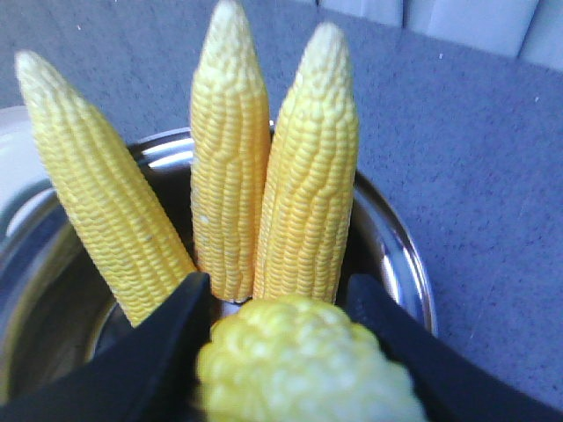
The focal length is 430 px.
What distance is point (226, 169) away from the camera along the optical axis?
0.765ft

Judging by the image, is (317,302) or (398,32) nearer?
(317,302)

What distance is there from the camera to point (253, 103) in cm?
21.9

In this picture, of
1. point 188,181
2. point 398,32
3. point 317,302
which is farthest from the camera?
point 398,32

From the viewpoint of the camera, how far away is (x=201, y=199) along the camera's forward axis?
0.824 feet

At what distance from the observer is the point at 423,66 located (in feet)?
1.650

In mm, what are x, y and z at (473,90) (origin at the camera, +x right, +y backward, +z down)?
(205, -475, -115)

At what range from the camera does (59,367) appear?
0.272 metres

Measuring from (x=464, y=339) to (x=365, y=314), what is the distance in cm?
27.4

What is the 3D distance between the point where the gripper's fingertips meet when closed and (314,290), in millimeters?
128

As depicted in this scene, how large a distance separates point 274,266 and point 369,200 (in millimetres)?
65

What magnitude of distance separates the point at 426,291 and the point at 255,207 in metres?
0.102

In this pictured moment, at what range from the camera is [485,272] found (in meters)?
0.359

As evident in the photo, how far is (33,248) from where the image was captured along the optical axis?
25.5 cm

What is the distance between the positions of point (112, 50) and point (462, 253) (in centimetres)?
49.2

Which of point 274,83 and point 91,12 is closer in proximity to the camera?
point 274,83

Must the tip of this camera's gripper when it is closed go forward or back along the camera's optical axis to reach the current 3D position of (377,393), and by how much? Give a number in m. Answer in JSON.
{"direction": "back", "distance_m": 0.041}

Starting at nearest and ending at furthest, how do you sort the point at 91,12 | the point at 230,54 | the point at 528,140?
1. the point at 230,54
2. the point at 528,140
3. the point at 91,12

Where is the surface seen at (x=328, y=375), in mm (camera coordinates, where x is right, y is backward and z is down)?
(8, -79, 32)

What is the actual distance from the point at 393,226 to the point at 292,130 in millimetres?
79

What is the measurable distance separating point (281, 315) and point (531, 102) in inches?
18.23

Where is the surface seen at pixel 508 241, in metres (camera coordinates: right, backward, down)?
(0.190, -0.372, 0.038)

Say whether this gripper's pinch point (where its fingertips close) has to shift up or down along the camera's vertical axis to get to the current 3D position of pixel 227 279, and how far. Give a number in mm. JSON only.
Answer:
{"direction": "down", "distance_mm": 23}

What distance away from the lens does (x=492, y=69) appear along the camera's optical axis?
1.605 ft

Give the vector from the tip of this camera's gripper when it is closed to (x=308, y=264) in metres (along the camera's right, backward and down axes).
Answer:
(0.013, -0.113, 0.006)

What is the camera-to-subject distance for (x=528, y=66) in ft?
1.600

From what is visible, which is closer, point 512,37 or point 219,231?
point 219,231
